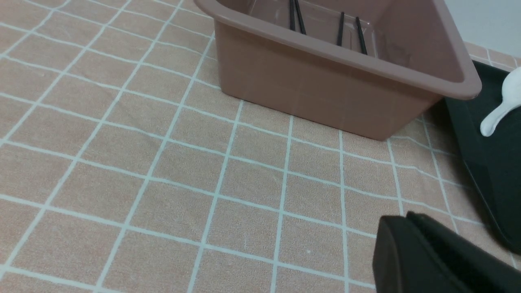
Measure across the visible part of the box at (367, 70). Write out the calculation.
True size ≈ 20.3 cm
Opposite edges: (219, 70), (476, 70)
Apparent size = 476 − 219 = 257 px
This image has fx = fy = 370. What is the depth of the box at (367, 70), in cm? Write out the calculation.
Distance from the camera = focal length × true size ÷ apparent size = 370 × 20.3 ÷ 257 = 29.2 cm
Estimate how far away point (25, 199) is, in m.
0.215
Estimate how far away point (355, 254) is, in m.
0.250
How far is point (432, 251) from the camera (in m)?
0.094
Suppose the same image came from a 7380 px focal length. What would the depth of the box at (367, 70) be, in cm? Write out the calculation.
Distance from the camera = focal length × true size ÷ apparent size = 7380 × 20.3 ÷ 257 = 582.9 cm
